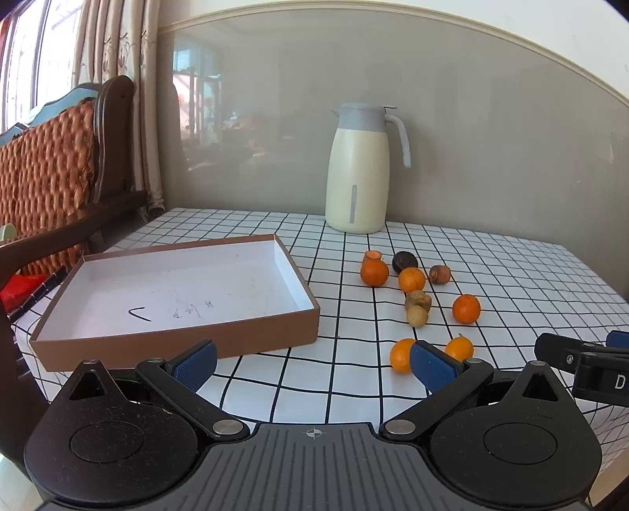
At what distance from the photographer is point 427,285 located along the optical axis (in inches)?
16.86

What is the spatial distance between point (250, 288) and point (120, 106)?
24.79 inches

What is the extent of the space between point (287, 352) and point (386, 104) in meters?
0.592

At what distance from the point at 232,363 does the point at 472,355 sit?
251mm

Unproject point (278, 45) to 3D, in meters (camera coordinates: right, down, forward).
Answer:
(-0.087, -0.548, 0.552)

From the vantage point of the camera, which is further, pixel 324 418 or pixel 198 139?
pixel 198 139

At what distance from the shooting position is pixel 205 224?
0.628 m

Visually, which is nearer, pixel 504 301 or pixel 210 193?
pixel 504 301

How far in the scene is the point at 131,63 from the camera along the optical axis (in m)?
0.528

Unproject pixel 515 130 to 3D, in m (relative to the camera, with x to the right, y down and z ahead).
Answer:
(0.513, -0.362, 0.558)

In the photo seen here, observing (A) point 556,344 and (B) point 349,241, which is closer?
(A) point 556,344

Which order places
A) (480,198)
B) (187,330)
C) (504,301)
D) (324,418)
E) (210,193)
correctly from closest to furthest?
(324,418)
(187,330)
(504,301)
(480,198)
(210,193)

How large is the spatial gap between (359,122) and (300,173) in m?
0.228

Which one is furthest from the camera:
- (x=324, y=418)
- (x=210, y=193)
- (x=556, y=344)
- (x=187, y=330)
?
(x=210, y=193)

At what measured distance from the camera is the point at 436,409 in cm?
6.6

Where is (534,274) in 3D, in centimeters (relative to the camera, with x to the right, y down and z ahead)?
(44.3, 0.5, 47.4)

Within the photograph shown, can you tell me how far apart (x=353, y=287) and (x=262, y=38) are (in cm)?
63.7

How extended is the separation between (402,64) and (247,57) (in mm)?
374

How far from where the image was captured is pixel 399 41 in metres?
0.513

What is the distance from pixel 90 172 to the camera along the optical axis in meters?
0.540

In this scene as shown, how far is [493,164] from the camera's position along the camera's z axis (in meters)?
0.611

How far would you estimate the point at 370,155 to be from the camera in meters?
0.531

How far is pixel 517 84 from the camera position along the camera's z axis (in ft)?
1.636
